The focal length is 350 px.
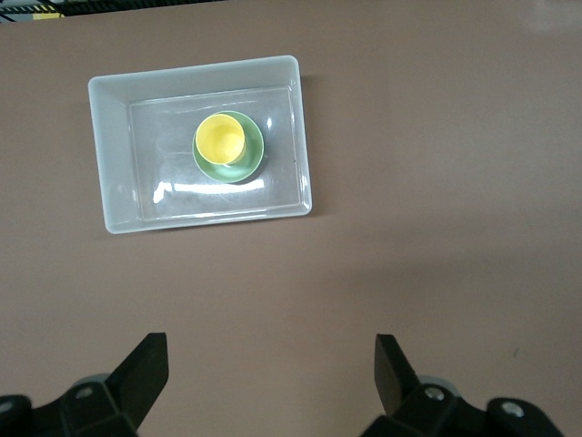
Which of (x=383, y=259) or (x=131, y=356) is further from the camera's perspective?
(x=383, y=259)

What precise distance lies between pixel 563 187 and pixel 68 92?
0.914 m

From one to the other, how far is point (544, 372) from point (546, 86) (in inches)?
20.73

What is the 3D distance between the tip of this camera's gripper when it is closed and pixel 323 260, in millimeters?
486

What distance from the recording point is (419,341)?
65.4 cm

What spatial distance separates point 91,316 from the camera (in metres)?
0.654

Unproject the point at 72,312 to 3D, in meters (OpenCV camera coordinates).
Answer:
(-0.414, 0.169, 0.654)

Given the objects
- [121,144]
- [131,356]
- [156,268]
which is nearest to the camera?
[131,356]

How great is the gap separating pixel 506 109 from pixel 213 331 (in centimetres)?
67.1

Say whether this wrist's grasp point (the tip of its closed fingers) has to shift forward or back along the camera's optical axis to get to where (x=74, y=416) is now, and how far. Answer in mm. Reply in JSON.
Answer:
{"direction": "back", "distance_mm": 71}

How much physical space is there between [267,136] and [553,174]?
52.4cm

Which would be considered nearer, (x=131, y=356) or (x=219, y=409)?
(x=131, y=356)

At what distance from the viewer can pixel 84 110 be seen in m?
0.632

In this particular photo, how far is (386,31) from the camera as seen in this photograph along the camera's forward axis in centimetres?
62.2

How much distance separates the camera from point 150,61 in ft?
2.057

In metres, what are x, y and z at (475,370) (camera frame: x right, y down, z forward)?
(0.341, 0.277, 0.657)

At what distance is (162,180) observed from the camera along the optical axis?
639 millimetres

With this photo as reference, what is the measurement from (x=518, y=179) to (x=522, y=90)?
159 mm

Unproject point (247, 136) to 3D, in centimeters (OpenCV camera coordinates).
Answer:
(-7.5, -14.1, 57.6)

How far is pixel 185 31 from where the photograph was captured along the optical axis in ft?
2.048

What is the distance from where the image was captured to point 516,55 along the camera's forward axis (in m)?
0.624

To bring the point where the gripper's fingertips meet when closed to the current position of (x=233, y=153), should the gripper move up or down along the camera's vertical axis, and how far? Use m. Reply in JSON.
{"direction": "up", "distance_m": 0.170}

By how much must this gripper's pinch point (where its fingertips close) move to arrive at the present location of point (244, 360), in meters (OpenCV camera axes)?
(-0.083, 0.195, 0.494)

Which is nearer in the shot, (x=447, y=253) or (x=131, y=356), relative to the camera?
(x=131, y=356)

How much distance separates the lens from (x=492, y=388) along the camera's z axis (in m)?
0.659

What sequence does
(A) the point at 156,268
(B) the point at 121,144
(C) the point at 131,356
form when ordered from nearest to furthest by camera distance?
(C) the point at 131,356 → (B) the point at 121,144 → (A) the point at 156,268

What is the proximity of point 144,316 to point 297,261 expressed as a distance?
0.998 ft
